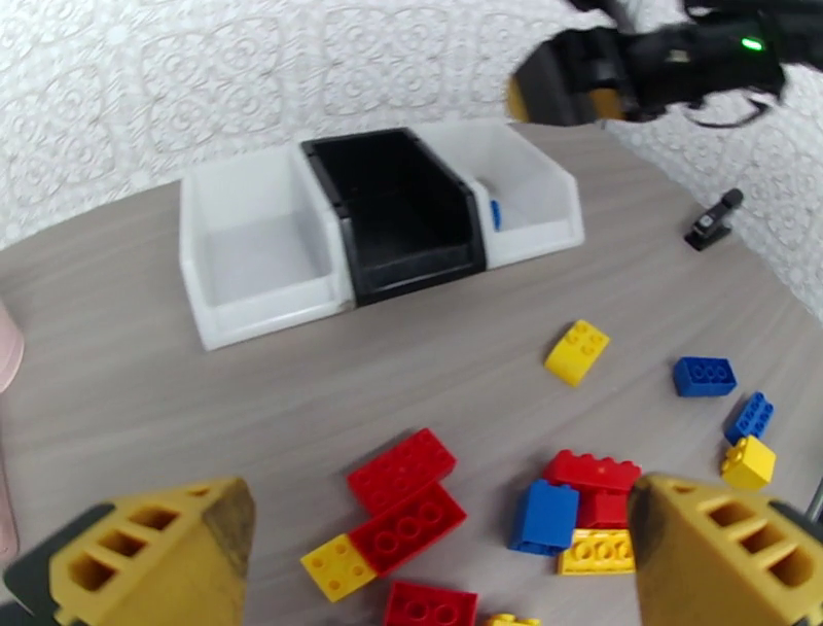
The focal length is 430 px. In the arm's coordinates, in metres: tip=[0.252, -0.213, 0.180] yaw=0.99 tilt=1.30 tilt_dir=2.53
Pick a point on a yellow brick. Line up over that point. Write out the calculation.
Yellow brick: at (335, 565)
Where the gripper would land: (402, 588)
Gap right in the picture ≈ -0.038 m
Gap up in the picture ≈ 0.011 m
Picture right, in the arm's axes = (cos(yaw), sin(yaw)) = (cos(0.99), sin(0.99)) = (0.549, 0.836)
Picture up, in the arm's axes = (-sin(yaw), cos(yaw)) = (-0.836, 0.549)
Move = gap right × picture right + gap up × picture up = -0.038 × (0.549, 0.836) + 0.011 × (-0.836, 0.549) = (-0.030, -0.026) m
New position = tip + move = (0.252, -0.213) + (-0.030, -0.026) = (0.222, -0.239) m
Distance to move = √((-0.030)² + (-0.026)²) = 0.040 m
Lined up before the move (within 0.02 m)? 0.040 ≥ 0.02, so no
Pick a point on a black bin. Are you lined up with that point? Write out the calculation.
Black bin: at (406, 211)
Where the gripper would land: (402, 588)
Gap right in the picture ≈ -0.012 m
Gap up in the picture ≈ 0.359 m
Picture right, in the arm's axes = (cos(yaw), sin(yaw)) = (cos(0.99), sin(0.99)) = (0.549, 0.836)
Picture up, in the arm's axes = (-sin(yaw), cos(yaw)) = (-0.836, 0.549)
Move = gap right × picture right + gap up × picture up = -0.012 × (0.549, 0.836) + 0.359 × (-0.836, 0.549) = (-0.307, 0.187) m
New position = tip + move = (0.252, -0.213) + (-0.307, 0.187) = (-0.055, -0.026) m
Distance to move = √((-0.307)² + 0.187²) = 0.359 m
Lined up (within 0.02 m)? 0.359 ≥ 0.02, so no
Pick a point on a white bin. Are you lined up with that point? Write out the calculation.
White bin: at (263, 268)
Where the gripper would land: (402, 588)
Gap right in the picture ≈ -0.139 m
Gap up in the picture ≈ 0.258 m
Picture right, in the arm's axes = (cos(yaw), sin(yaw)) = (cos(0.99), sin(0.99)) = (0.549, 0.836)
Picture up, in the arm's axes = (-sin(yaw), cos(yaw)) = (-0.836, 0.549)
Move = gap right × picture right + gap up × picture up = -0.139 × (0.549, 0.836) + 0.258 × (-0.836, 0.549) = (-0.292, 0.025) m
New position = tip + move = (0.252, -0.213) + (-0.292, 0.025) = (-0.040, -0.188) m
Distance to move = √((-0.292)² + 0.025²) = 0.293 m
Lined up (within 0.02 m)? 0.293 ≥ 0.02, so no
